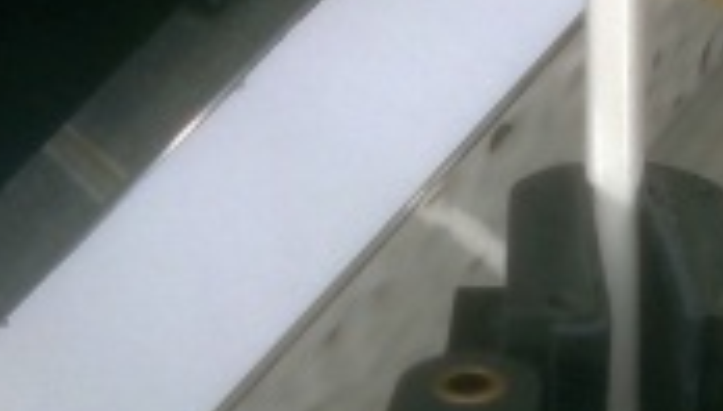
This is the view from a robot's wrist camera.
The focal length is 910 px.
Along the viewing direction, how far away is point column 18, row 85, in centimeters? 119.6
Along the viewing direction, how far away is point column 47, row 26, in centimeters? 117.0
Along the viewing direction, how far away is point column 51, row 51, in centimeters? 119.6
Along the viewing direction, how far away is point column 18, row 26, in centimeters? 114.3
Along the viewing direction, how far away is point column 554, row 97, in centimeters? 23.9
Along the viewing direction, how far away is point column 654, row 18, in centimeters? 25.7
